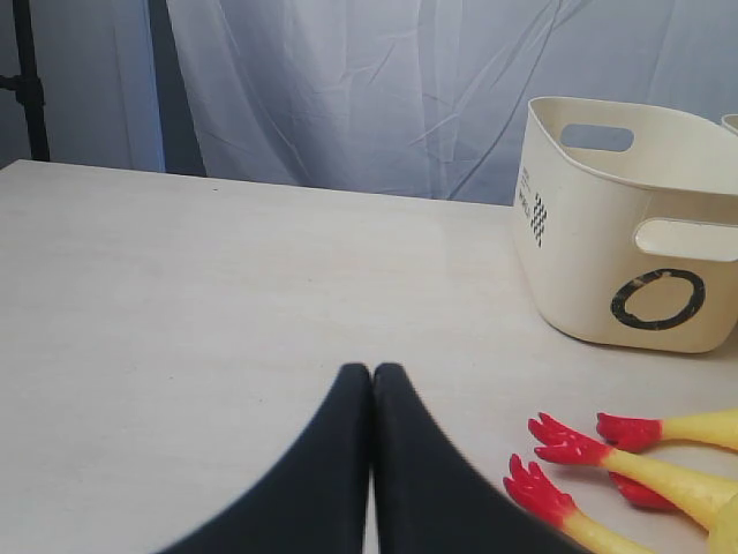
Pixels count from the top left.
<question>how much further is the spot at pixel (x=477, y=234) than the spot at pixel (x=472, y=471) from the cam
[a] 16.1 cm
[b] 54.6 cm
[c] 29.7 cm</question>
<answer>b</answer>
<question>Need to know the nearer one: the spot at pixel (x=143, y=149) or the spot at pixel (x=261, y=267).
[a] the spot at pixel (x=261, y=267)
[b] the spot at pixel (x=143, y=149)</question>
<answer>a</answer>
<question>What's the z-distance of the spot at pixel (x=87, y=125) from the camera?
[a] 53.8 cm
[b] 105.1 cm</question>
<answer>b</answer>
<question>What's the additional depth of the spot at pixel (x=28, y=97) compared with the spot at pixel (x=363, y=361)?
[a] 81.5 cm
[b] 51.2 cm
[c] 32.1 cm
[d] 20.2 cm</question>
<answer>c</answer>
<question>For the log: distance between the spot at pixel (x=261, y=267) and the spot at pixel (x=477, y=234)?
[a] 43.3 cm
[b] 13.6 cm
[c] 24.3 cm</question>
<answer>c</answer>
